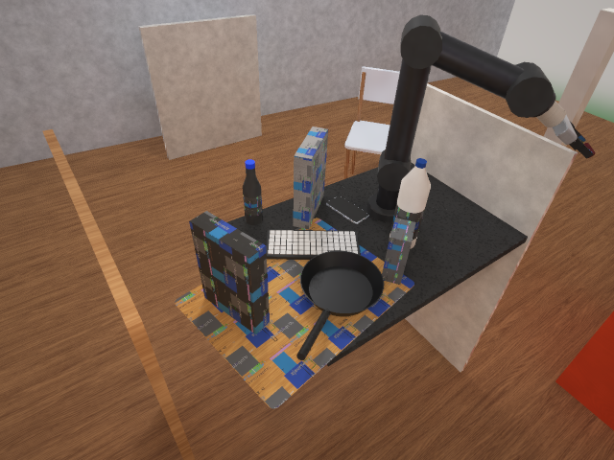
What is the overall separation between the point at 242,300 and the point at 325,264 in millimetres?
326

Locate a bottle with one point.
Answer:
[252, 195]

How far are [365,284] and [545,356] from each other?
1.441 m

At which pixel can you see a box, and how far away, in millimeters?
[232, 270], 956 millimeters

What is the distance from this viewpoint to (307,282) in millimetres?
1182

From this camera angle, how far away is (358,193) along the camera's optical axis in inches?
61.30

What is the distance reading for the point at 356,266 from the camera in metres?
1.237

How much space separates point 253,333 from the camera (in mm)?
1061

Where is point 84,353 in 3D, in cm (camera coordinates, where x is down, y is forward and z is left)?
(59.5, 200.5, 106.8)

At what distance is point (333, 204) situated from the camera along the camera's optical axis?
1482 millimetres

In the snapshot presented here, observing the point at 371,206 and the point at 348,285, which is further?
the point at 371,206

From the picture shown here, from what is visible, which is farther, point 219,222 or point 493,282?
point 493,282

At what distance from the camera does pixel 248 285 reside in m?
0.941

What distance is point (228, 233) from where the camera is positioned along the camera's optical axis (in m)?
0.937

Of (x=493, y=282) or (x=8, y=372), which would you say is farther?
(x=8, y=372)

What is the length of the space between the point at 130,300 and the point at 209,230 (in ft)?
1.216

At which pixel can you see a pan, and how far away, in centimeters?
(339, 287), 118.2 centimeters

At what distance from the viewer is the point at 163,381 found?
25.97 inches

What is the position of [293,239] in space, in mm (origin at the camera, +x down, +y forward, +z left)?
(30, 1319, 44)

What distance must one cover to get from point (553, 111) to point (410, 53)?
42.3 centimetres
